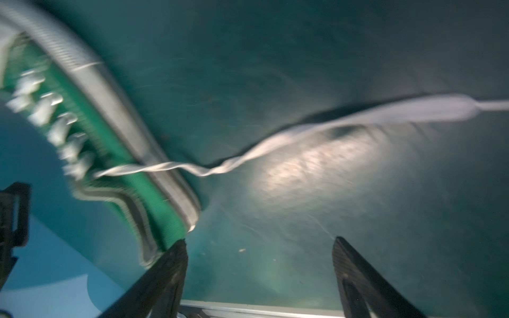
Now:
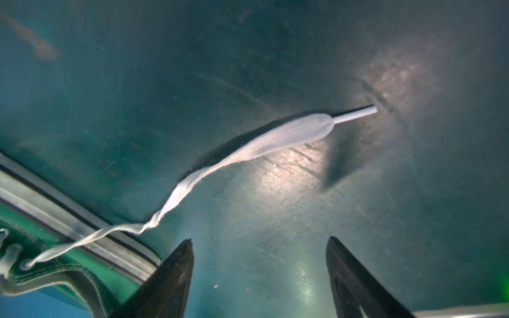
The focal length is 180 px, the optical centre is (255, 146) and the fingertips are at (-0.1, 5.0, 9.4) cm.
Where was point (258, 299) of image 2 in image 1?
[279, 272]
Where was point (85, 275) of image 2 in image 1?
[135, 202]
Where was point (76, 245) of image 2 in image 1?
[146, 170]
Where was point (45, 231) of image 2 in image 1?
[121, 147]
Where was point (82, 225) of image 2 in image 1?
[150, 154]
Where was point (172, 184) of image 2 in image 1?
[265, 132]
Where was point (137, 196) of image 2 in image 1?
[218, 138]
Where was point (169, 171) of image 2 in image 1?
[271, 119]
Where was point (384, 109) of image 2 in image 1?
out of view
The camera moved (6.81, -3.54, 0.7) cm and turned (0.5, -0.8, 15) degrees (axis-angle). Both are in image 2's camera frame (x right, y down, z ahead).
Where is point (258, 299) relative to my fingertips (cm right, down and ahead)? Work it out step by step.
Same point in image 1: (279, 272)
Lens distortion: small
Corrected for the turn = (279, 272) rotated by (-0.5, 0.8, -15) degrees = (314, 264)
Shift in x = 314 − 258 = 56 px
Pixels from centre = 314 − 255 = 59 px
Depth = (focal length × move right − pixels from centre × move ahead) ÷ shift = (180 × 6.81 − 59 × 0.7) ÷ 56 = (1225.8 − 41.3) ÷ 56 = 1184.5 ÷ 56 = 21.2 cm
Right of the camera ≈ 0.3 cm
Down from the camera ≈ 16.9 cm
Offset = (right, down, depth) − fingertips = (0.3, 16.9, 21.2) − (-0.1, 5.0, 9.4) = (0.4, 11.9, 11.8) cm
Would closing now pinch that exact spot? no
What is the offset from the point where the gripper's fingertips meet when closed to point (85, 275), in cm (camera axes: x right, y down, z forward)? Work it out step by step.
Same point in image 1: (135, 202)
Lens distortion: small
Corrected for the turn = (135, 202) rotated by (-0.5, 0.8, -15) degrees = (157, 232)
Shift in x = 157 − 85 = 72 px
Pixels from centre = 157 − 255 = -98 px
Depth = (focal length × move right − pixels from centre × move ahead) ÷ shift = (180 × 6.81 − (-98) × 0.7) ÷ 72 = (1225.8 − (-68.6)) ÷ 72 = 1294.4 ÷ 72 = 18.0 cm
Right of the camera ≈ -17.0 cm
Down from the camera ≈ 12.1 cm
Offset = (right, down, depth) − fingertips = (-17.0, 12.1, 18.0) − (-0.1, 5.0, 9.4) = (-16.9, 7.1, 8.6) cm
Would closing now pinch that exact spot? no
